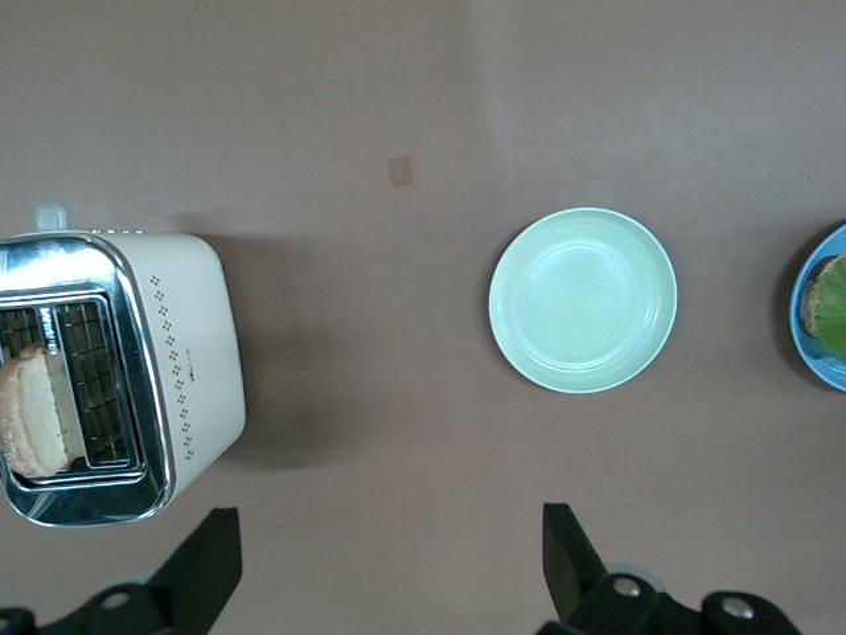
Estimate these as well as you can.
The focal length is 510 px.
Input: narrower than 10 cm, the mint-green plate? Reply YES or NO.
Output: NO
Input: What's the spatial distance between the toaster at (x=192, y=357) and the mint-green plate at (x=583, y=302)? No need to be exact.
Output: 40 cm
